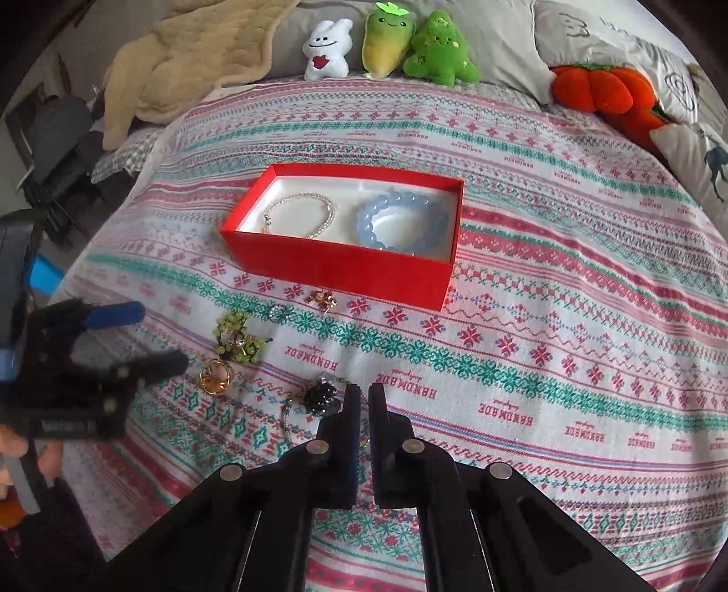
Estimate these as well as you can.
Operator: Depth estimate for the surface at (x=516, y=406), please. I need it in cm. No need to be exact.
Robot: About 16 cm
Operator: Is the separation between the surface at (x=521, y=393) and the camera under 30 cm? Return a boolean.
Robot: True
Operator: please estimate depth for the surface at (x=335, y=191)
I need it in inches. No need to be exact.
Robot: About 9 in
